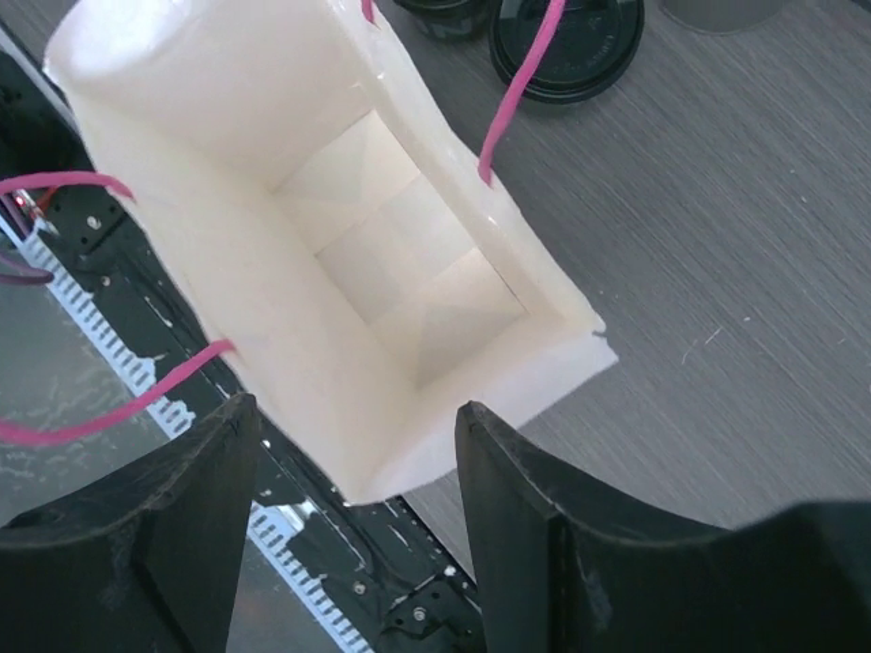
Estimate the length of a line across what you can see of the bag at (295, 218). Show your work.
Physical span ≈ 11.7 cm
Edges: (186, 297), (440, 114)
Span in the image = √((440 - 186)² + (297 - 114)²) = 313 px
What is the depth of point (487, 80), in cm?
45.3
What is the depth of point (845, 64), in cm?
40.2
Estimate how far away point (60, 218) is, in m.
0.529
